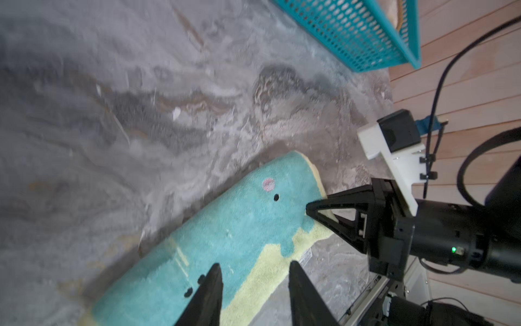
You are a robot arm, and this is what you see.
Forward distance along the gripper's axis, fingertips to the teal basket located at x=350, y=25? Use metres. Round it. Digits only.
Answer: 0.29
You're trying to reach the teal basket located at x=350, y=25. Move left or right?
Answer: right
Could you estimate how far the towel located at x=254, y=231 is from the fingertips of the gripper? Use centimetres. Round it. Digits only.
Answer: 11
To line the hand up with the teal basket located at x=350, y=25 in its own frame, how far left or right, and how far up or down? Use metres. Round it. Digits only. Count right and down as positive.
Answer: (0.15, -0.15)
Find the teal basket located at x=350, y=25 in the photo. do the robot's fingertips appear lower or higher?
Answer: lower
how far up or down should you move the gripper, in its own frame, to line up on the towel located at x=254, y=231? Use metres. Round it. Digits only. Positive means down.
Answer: 0.07
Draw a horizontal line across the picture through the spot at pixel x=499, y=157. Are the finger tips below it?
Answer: yes
